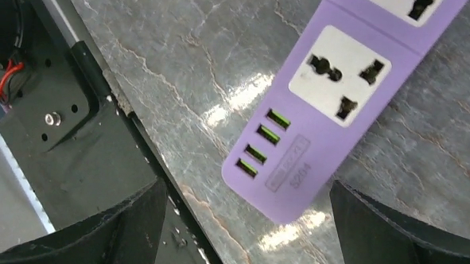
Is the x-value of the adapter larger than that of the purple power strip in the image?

yes

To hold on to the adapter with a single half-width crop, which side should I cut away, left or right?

left

